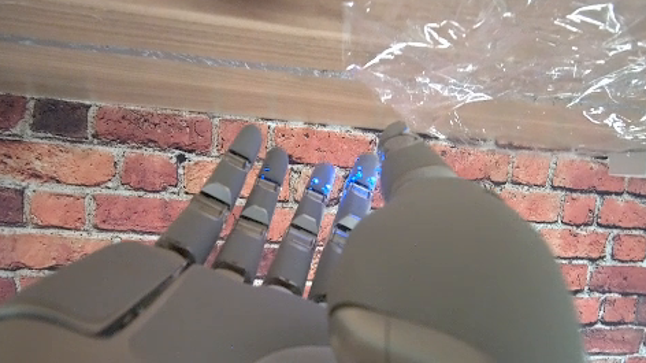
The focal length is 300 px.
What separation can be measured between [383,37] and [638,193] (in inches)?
32.88

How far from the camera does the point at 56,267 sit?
1.569ft

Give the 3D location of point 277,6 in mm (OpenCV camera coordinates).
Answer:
(-28, -97, 194)

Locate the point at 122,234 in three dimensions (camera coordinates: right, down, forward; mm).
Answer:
(-347, 86, 500)

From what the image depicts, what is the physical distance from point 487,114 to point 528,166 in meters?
0.310

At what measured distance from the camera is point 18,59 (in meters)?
0.312

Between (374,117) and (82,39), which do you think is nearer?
(82,39)

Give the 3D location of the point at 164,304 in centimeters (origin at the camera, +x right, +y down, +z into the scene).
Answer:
(-3.3, 2.4, 6.0)

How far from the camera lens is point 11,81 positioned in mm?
400

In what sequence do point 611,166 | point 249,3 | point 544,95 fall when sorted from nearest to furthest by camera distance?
1. point 249,3
2. point 544,95
3. point 611,166

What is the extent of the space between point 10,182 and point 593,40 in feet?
2.393

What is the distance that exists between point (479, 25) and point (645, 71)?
0.161 meters

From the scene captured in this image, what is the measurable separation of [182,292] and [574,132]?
2.059ft

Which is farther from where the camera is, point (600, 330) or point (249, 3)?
point (600, 330)

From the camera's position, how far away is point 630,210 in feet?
2.354

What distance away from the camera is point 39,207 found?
0.475 m

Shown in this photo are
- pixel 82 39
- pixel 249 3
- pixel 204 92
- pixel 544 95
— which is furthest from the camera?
pixel 204 92

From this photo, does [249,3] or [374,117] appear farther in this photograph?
[374,117]

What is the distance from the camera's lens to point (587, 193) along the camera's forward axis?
0.695 m

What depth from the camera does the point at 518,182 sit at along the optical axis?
656 millimetres

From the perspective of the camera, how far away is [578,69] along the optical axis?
263mm

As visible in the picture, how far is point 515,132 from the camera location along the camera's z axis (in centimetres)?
55.1

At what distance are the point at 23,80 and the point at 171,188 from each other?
224 millimetres
